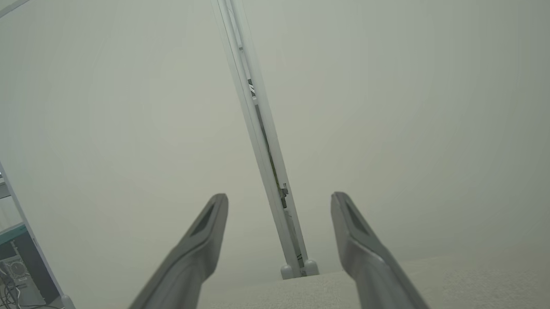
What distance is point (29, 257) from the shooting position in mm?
1435

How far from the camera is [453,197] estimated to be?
0.668m

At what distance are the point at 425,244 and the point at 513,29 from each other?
1.872ft

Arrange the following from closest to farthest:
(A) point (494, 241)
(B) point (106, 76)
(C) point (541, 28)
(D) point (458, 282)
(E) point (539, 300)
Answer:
(E) point (539, 300), (D) point (458, 282), (C) point (541, 28), (A) point (494, 241), (B) point (106, 76)

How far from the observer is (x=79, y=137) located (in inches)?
32.62

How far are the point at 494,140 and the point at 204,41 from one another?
0.788 metres

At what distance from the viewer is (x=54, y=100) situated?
0.818 m

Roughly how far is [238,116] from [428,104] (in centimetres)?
49.4

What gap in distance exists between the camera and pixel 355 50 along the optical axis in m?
0.648

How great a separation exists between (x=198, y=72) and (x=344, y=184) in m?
0.515

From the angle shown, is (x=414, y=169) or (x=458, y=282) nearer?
(x=458, y=282)

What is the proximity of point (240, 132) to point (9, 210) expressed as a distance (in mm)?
2584

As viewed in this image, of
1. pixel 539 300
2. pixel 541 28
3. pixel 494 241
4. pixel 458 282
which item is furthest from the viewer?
pixel 494 241

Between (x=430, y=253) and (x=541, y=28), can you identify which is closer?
(x=541, y=28)

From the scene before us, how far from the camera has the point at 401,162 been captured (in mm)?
677

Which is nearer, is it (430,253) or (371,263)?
(371,263)

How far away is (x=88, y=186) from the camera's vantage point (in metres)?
0.861

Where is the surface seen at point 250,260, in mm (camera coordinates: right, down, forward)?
(-78, 337, 814)

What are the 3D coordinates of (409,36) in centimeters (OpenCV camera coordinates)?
(32.5, -28.5, 61.7)

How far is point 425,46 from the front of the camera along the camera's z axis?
0.615m

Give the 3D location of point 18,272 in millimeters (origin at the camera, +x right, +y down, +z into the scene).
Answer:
(-1483, 684, 1411)

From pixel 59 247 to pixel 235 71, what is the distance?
94.2cm

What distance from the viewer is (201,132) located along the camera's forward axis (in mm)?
754
